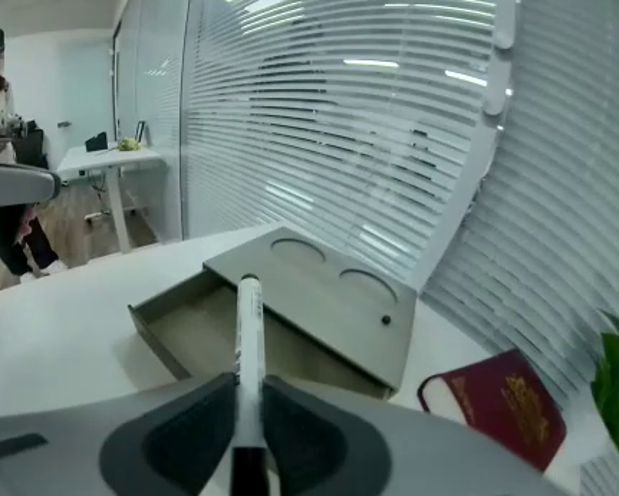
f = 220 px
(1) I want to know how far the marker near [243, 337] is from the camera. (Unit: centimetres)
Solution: 11.2 centimetres
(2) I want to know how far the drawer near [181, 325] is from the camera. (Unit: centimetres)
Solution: 19.6 centimetres
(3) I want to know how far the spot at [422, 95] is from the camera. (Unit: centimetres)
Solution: 32.1 centimetres
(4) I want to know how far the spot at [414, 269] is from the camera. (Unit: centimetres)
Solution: 38.6 centimetres
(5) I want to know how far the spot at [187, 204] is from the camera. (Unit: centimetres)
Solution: 92.9 centimetres
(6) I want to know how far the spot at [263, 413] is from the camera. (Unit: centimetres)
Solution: 9.1 centimetres
